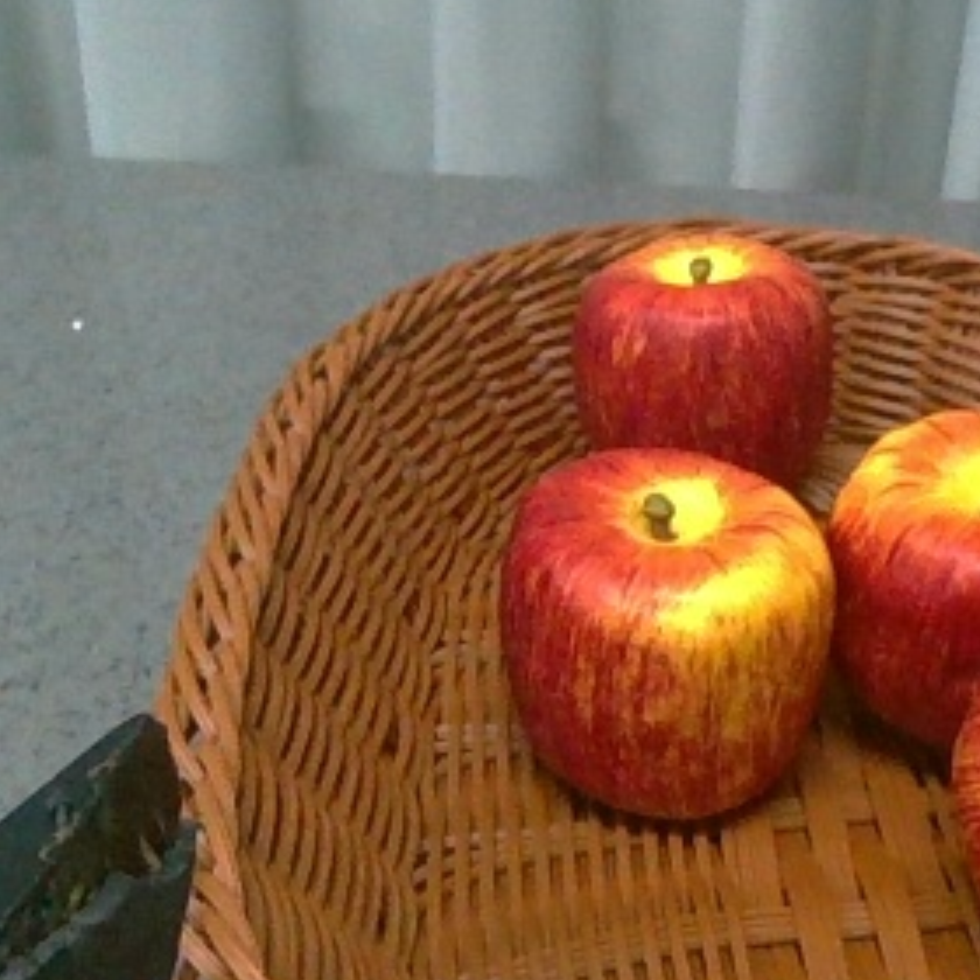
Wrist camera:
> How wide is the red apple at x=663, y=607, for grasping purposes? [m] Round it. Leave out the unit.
0.06
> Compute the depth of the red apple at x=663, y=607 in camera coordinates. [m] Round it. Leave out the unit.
0.26
